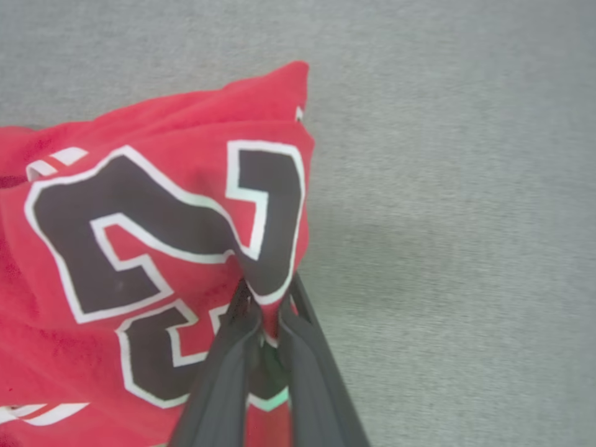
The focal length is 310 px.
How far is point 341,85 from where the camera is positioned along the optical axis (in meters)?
0.19

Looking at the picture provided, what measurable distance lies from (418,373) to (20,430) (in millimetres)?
207

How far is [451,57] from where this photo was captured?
20.9 cm

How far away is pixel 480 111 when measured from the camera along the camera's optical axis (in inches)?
8.11

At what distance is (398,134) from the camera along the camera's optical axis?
0.634 ft

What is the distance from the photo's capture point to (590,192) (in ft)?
0.69

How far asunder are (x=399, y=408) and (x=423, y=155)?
145mm

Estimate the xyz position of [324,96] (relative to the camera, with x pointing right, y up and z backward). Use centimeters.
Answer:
(1.5, 7.7, -18.9)

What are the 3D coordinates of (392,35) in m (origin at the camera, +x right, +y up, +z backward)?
(0.061, 0.122, -0.205)

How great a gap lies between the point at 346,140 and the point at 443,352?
13.2 cm

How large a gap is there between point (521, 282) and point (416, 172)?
88mm

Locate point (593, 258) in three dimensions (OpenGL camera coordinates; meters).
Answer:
(0.180, -0.021, -0.202)

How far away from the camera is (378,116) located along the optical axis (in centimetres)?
19.3

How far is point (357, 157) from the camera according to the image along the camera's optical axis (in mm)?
187

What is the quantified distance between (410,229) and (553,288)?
9.3 centimetres

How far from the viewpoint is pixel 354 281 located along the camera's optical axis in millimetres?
177

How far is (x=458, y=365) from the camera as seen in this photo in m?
0.18

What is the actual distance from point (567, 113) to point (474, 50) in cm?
7.4
